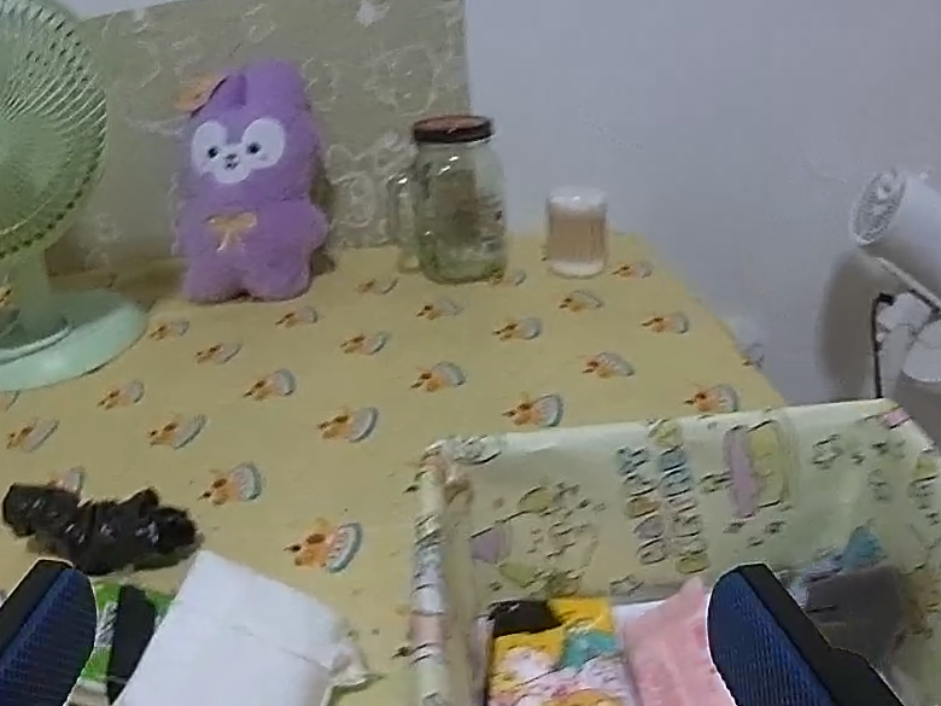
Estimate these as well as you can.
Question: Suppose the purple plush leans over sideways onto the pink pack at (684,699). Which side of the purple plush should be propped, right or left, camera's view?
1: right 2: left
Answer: 1: right

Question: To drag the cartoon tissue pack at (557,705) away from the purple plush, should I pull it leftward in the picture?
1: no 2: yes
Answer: 1: no

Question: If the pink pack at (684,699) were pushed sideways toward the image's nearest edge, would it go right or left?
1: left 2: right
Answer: 2: right

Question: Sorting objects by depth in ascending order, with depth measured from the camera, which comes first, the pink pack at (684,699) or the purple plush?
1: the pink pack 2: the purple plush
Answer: 1: the pink pack

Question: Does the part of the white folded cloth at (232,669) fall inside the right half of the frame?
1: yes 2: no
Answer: 2: no

